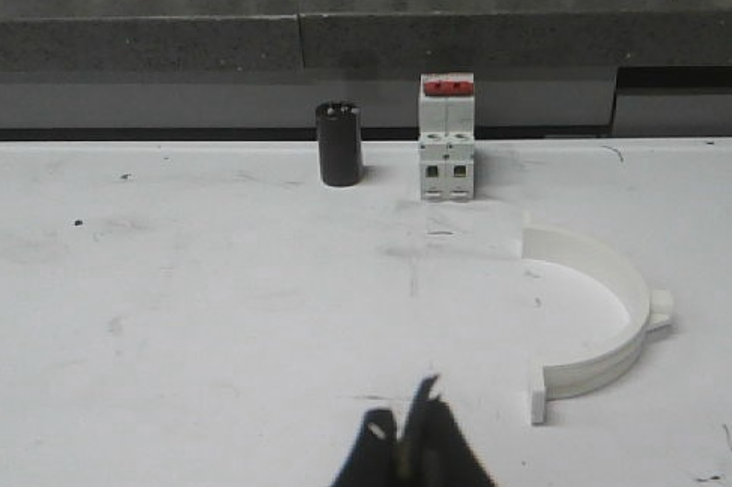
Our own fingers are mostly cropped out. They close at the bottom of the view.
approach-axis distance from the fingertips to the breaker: 37.4 cm
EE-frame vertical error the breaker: Up: 0.4 cm
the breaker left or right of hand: Right
